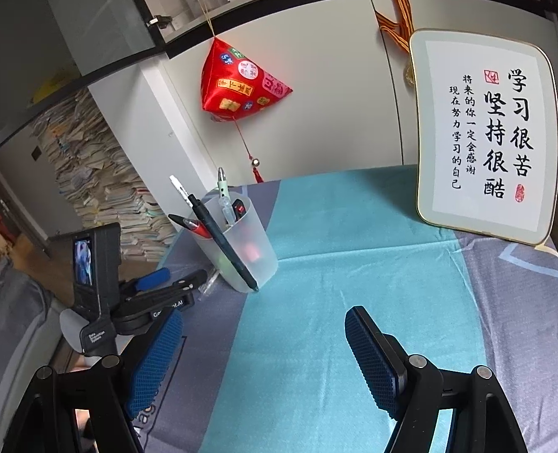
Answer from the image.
the spot at 179,288 vs the spot at 110,302 farther ... spot at 179,288
the spot at 248,113 distance to camera (inches) ... 20.5
camera range to the spot at 341,238 (inches) ... 12.1
the spot at 351,40 vs the spot at 370,226 nearer ... spot at 370,226
dist the spot at 248,113 to the spot at 370,226 (inches) ... 14.7
depth at the spot at 473,149 (inches) ... 8.5
